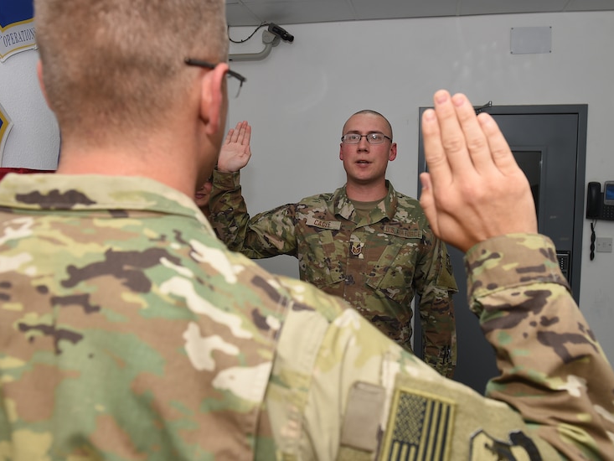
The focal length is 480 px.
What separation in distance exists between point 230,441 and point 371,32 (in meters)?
3.06

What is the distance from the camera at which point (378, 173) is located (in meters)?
2.27

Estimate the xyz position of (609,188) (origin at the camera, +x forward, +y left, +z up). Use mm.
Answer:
(2895, -1793, 251)

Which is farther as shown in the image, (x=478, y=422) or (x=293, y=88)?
(x=293, y=88)

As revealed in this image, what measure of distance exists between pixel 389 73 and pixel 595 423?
2.84 m

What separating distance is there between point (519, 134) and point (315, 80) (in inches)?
53.0

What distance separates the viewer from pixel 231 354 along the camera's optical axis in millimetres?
497

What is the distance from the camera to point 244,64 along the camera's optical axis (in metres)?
3.26

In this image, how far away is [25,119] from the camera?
1802 millimetres

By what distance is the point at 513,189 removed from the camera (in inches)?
24.0

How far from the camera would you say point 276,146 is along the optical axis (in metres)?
3.24

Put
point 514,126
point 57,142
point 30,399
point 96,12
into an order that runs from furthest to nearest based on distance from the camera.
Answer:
point 514,126 > point 57,142 > point 96,12 > point 30,399

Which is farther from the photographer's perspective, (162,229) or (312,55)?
(312,55)

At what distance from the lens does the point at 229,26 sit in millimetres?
3245

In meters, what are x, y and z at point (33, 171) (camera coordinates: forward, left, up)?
(1.81, 1.06, 0.23)

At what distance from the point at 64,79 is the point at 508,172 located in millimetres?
563

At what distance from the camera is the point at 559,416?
1.79ft

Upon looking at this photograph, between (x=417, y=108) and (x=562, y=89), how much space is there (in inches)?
33.9

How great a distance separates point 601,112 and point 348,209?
183 cm

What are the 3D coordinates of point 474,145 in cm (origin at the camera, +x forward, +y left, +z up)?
(62, -22, 11)

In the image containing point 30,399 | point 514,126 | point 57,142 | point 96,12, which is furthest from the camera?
point 514,126

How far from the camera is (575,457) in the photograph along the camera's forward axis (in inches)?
20.8

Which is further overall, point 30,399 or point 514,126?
point 514,126
